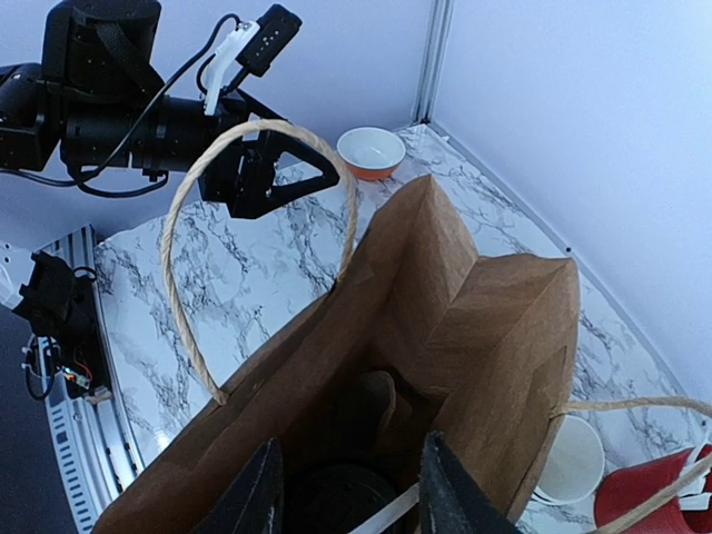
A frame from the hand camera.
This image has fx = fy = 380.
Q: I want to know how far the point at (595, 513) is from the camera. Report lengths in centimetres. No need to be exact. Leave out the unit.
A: 34
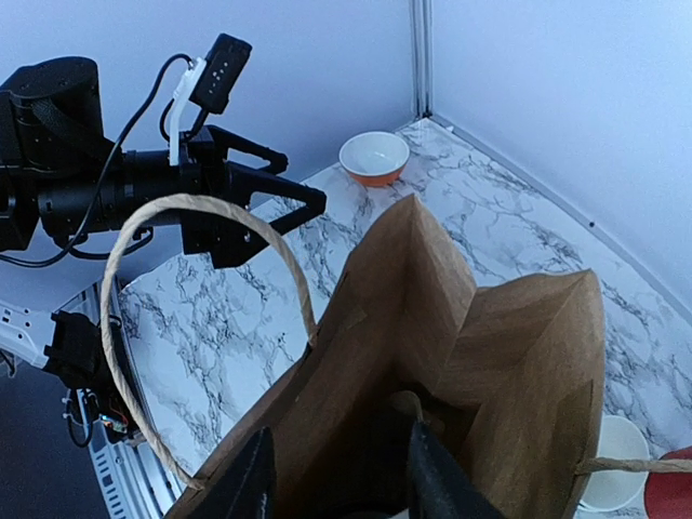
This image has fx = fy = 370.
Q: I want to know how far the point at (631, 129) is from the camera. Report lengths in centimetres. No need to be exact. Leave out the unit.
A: 39
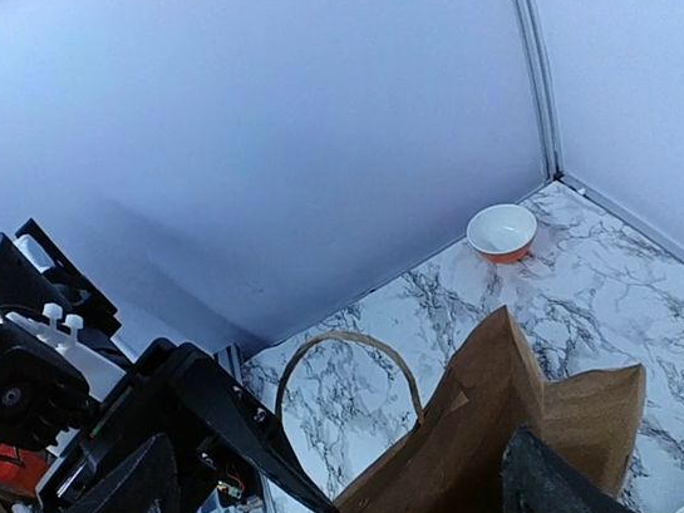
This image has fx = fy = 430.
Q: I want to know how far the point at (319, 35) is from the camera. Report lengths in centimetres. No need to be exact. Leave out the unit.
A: 56
